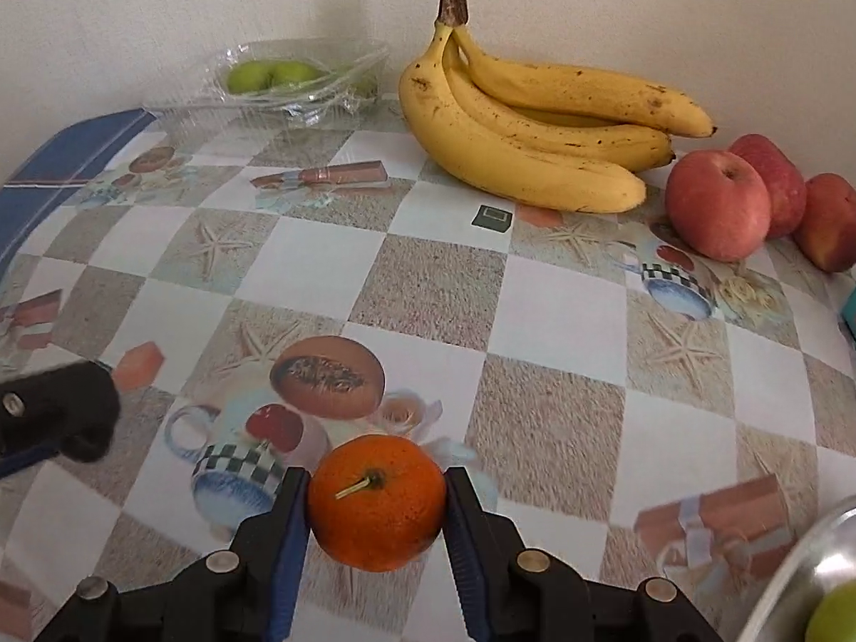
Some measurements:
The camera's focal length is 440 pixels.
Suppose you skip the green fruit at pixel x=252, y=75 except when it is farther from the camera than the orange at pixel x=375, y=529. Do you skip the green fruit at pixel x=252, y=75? No
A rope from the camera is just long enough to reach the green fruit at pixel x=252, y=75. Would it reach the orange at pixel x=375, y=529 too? Yes
